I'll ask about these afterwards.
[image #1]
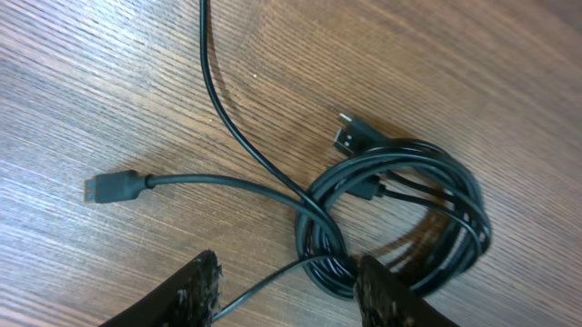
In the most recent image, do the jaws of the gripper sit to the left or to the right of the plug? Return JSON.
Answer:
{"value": "right"}
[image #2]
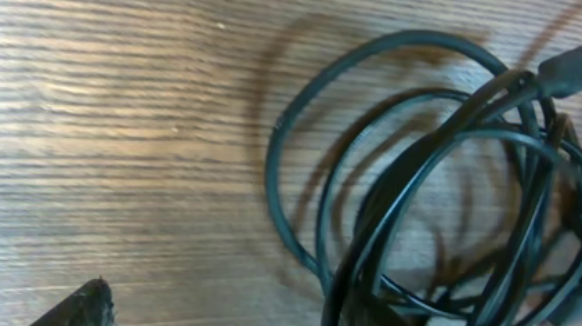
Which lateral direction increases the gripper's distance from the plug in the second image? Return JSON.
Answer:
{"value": "left"}
